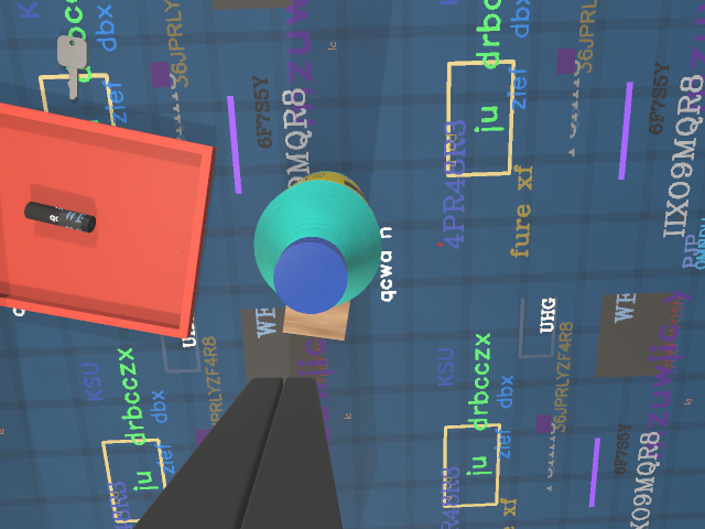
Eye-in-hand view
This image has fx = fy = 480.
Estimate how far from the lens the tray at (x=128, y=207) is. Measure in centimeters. About 40 cm
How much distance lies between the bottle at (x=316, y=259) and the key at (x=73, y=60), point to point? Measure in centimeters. About 31 cm
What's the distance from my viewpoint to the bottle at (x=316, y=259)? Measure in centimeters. About 19 cm
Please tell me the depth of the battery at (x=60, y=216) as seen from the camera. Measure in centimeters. About 39 cm
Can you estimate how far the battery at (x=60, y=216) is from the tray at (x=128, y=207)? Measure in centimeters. About 5 cm
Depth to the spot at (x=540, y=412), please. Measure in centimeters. About 45 cm
